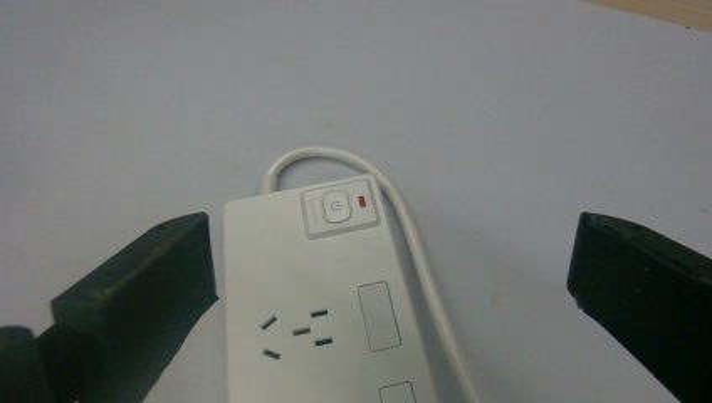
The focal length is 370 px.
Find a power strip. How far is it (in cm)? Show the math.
Position in the image: (324, 340)
Endpoints: (225, 295), (405, 288)
Size in the image = √((405 − 225)² + (295 − 288)²) = 180 px
True size ≈ 8.5 cm
Depth = focal length × true size ÷ size in the image = 370 × 8.5 ÷ 180 = 17.5 cm
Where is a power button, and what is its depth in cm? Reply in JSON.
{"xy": [336, 210], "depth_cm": 18.9}
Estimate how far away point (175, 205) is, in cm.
22.7
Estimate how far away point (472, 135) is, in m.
0.242
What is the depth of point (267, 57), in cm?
29.2
